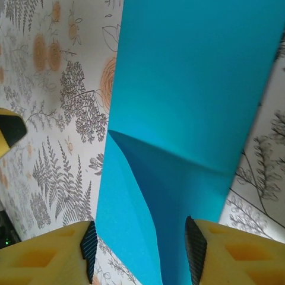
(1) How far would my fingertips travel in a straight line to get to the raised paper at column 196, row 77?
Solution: The fingertips are 7.5 centimeters from the raised paper at column 196, row 77.
